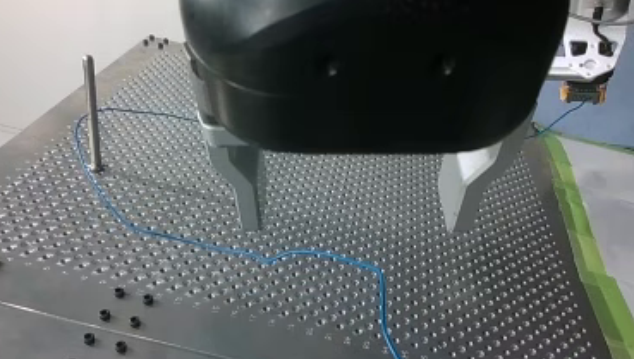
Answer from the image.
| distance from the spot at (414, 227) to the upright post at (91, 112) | 44 centimetres. |
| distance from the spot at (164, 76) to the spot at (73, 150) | 28 centimetres. |
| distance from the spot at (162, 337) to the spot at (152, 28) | 127 centimetres. |
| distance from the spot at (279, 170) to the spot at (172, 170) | 15 centimetres. |
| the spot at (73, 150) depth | 72 centimetres. |
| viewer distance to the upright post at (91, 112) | 65 centimetres. |
